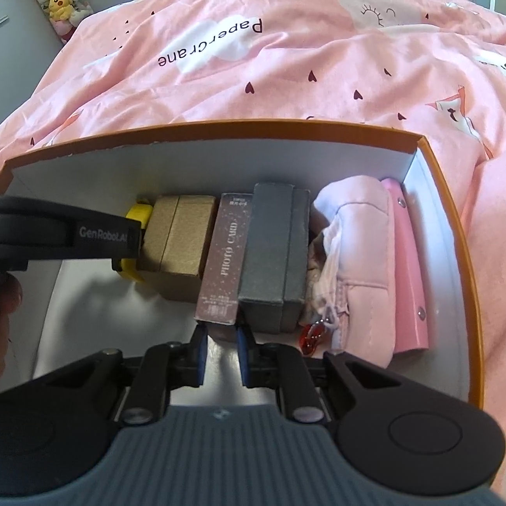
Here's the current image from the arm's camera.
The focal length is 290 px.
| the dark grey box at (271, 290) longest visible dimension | 9 cm |
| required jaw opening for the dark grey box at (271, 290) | 3 cm |
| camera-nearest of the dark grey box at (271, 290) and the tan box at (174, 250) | the dark grey box |
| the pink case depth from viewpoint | 12 cm |
